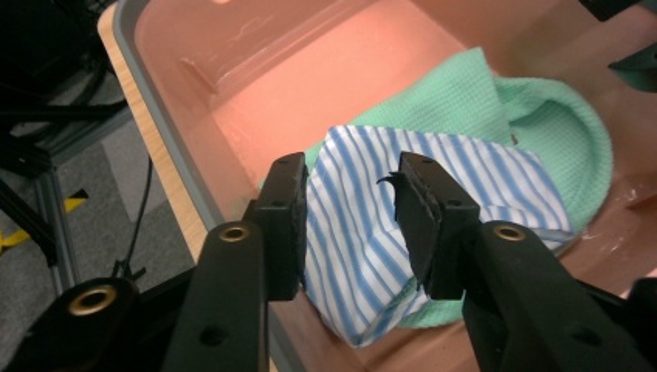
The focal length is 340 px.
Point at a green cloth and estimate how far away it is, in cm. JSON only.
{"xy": [530, 113], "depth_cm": 19.1}
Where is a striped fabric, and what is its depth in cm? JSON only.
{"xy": [361, 293], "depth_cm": 15.1}
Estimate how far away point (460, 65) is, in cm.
19.2
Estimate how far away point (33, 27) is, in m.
1.11
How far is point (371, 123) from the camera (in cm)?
19.9
